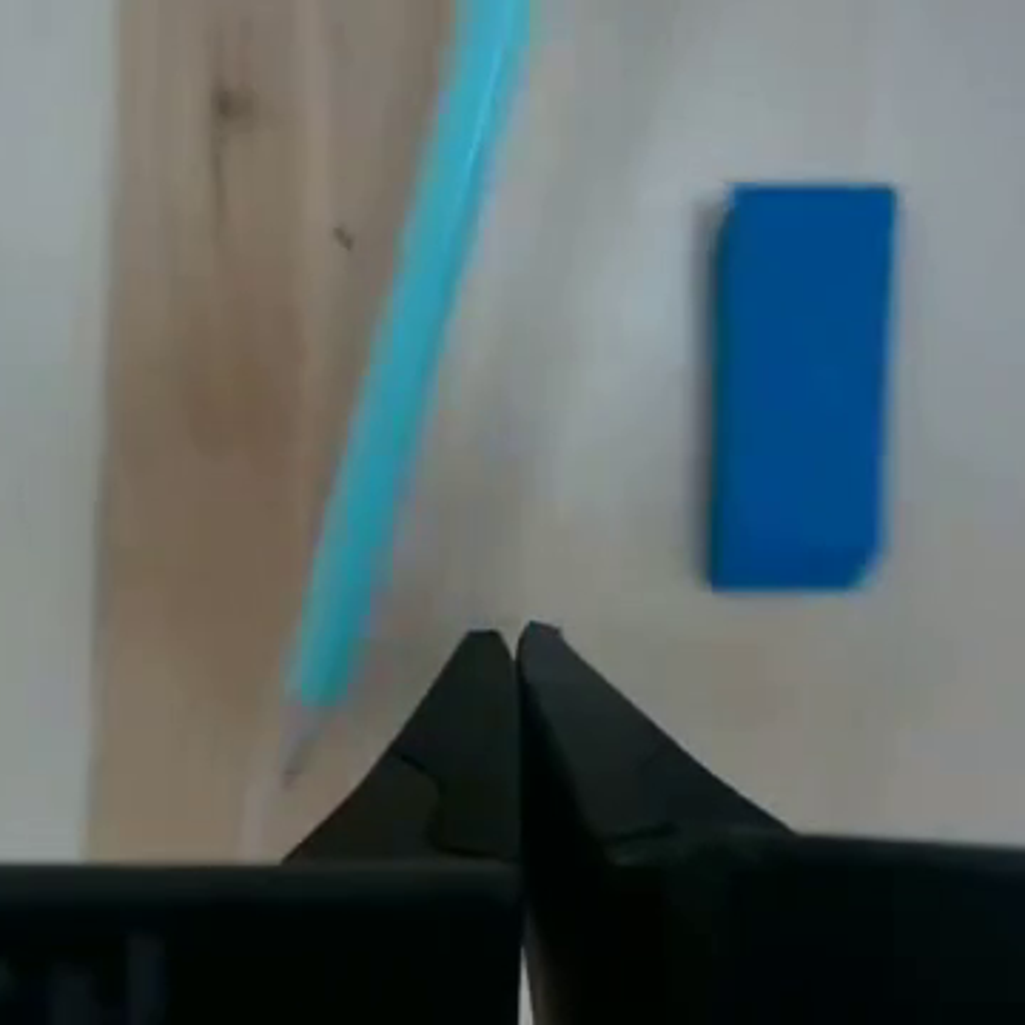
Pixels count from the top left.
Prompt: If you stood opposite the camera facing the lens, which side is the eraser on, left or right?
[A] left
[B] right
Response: A

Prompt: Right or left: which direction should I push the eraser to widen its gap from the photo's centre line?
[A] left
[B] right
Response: B

